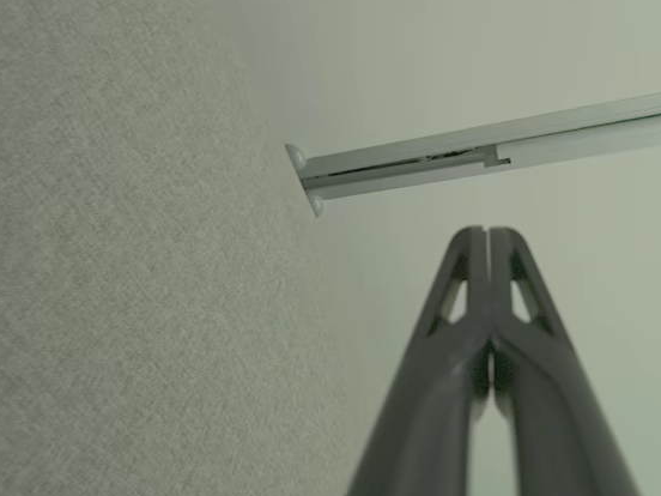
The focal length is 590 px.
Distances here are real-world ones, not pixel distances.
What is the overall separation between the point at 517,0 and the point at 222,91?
1.398 feet

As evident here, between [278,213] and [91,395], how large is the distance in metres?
0.191

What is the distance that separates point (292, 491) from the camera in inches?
13.32

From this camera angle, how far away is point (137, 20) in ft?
0.956

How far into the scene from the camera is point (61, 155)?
9.22 inches

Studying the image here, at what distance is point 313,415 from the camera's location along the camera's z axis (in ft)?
1.241

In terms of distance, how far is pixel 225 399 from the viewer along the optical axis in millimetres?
297

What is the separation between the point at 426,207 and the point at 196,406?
0.582 meters

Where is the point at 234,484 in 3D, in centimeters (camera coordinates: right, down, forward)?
(-4.0, 10.5, 29.1)

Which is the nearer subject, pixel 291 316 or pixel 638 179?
pixel 291 316

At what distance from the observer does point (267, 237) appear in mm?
371

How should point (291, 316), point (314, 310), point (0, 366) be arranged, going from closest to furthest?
1. point (0, 366)
2. point (291, 316)
3. point (314, 310)

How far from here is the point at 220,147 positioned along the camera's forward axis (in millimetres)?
341

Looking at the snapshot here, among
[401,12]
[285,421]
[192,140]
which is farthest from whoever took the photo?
[401,12]

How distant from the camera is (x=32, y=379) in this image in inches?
8.24

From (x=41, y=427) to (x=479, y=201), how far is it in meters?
0.659

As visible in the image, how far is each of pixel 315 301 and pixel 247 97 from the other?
0.143 metres

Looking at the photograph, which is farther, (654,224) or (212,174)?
(654,224)

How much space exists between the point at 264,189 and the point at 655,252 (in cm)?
63.7

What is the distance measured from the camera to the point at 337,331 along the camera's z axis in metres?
0.452

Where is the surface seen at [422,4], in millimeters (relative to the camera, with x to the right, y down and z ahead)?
(101, -282, 658)

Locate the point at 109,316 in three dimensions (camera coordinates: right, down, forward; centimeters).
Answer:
(-7.6, 2.4, 24.1)

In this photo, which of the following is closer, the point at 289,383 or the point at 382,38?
the point at 289,383
